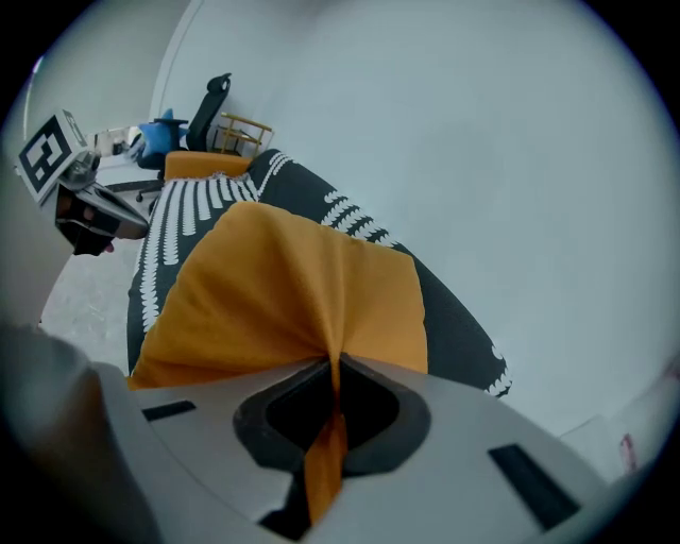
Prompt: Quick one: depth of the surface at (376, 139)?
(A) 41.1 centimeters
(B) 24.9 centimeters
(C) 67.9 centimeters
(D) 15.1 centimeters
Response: (A) 41.1 centimeters

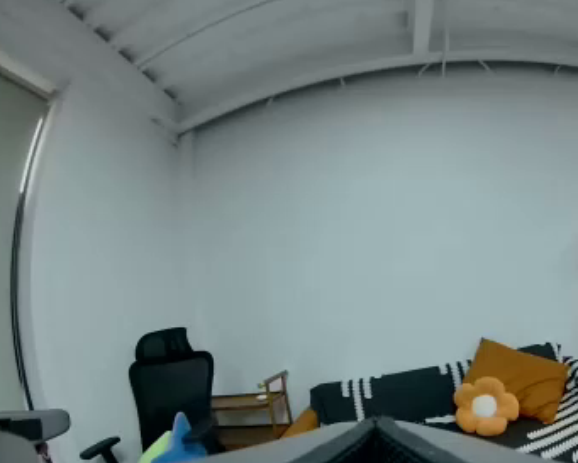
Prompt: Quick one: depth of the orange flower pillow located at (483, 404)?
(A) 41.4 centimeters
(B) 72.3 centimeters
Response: (B) 72.3 centimeters

